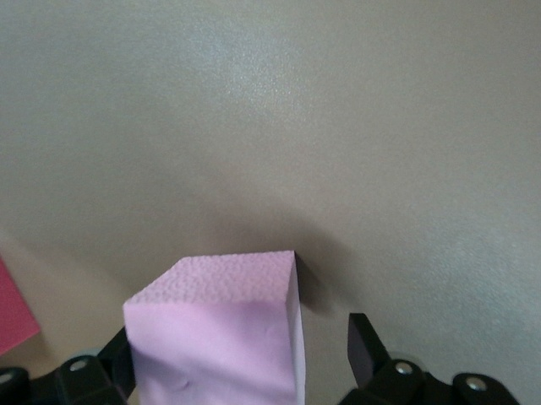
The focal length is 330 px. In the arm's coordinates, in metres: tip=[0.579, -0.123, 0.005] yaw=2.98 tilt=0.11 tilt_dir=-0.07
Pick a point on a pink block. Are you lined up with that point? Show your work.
Pink block: pixel (215, 328)
Where the gripper would land: (252, 329)
Error right in the picture ~ -0.004 m
Error up in the picture ~ 0.024 m
Picture right, in the arm's axes = (cos(yaw), sin(yaw)) = (cos(2.98), sin(2.98)) = (-0.987, 0.161)
Picture up, in the arm's axes = (-sin(yaw), cos(yaw)) = (-0.161, -0.987)
Move = error right * picture right + error up * picture up = -0.004 * (-0.987, 0.161) + 0.024 * (-0.161, -0.987) = (0.000, -0.024) m
Target = tip + move = (0.579, -0.123) + (0.000, -0.024) = (0.579, -0.147) m
Distance to move = sqrt(0.000**2 + (-0.024)**2) = 0.024 m
Lined up (within 0.02 m)? 0.024 >= 0.02, so no
